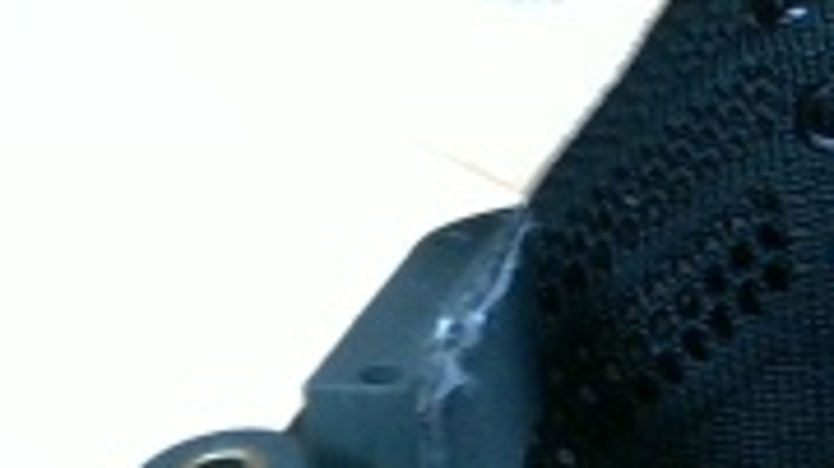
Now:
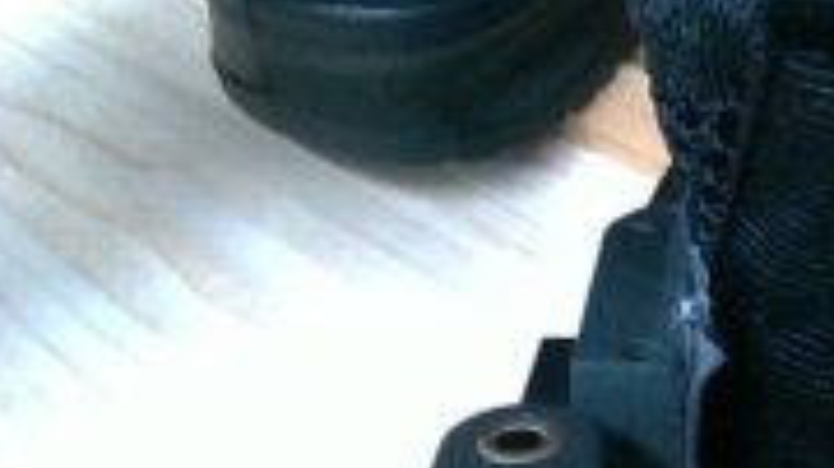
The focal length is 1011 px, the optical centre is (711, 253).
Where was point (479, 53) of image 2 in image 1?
out of view
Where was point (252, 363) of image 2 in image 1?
[305, 113]
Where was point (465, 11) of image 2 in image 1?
out of view
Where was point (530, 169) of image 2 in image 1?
out of view
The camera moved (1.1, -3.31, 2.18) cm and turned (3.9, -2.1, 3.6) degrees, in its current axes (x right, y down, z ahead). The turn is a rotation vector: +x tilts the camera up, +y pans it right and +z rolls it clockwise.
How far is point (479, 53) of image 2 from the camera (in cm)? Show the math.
In image 1: out of view, so can't triangulate
Estimated depth ≈ 19.6 cm
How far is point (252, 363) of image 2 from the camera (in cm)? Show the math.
In image 1: (305, 113)
Lens distortion: small
Corrected for the turn = (305, 113) rotated by (-3.9, 2.1, -3.6) degrees = (344, 208)
Shift in y = 208 - 363 = -155 px
Pixels from centre = 208 - 253 = -45 px
Depth = (focal length × move down - pixels from centre × move ahead) / shift = (1011 × (-3.31) - (-45) × 2.18) / (-155) = (-3346.41 - (-98.1)) / (-155) = -3248.31 / (-155) = 21.0 cm
